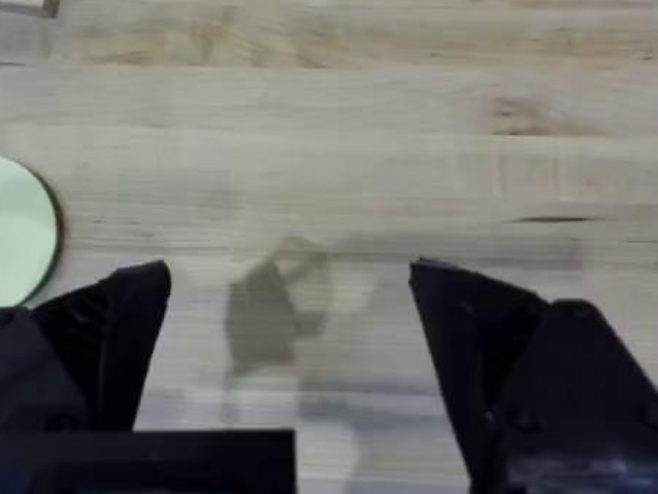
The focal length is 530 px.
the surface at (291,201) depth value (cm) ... 37.0
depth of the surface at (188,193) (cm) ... 36.8
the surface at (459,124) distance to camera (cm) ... 37.6
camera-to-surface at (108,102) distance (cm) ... 37.0
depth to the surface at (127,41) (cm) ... 37.3
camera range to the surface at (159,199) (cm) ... 36.7
